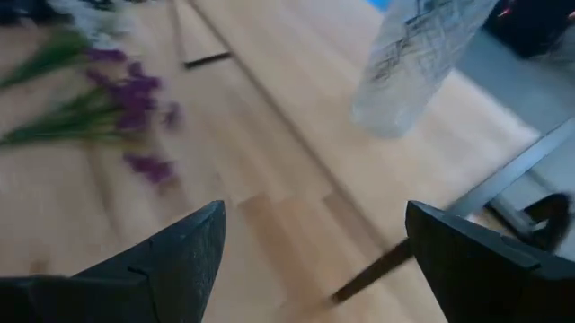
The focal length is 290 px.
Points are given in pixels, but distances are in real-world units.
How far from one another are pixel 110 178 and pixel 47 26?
33.4cm

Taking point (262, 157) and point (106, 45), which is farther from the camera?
point (106, 45)

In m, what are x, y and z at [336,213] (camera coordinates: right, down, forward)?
(0.053, 0.061, 0.350)

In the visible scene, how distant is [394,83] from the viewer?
0.640ft

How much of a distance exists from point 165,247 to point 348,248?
11.25 inches

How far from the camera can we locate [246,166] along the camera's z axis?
1.217 feet

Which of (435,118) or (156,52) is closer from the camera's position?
(435,118)

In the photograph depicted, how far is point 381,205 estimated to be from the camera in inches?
7.00

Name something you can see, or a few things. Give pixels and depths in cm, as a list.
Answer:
- vase [422,54]: 17.6 cm

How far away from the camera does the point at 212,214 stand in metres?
0.090

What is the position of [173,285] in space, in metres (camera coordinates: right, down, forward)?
(-0.028, 0.029, 0.067)

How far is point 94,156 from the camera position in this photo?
0.352m

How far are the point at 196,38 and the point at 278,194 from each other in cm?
33.0

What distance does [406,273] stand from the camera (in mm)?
300

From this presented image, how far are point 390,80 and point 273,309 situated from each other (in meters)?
0.234

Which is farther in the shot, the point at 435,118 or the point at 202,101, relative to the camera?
the point at 202,101

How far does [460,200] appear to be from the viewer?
0.594ft

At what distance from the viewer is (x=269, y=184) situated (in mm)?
361
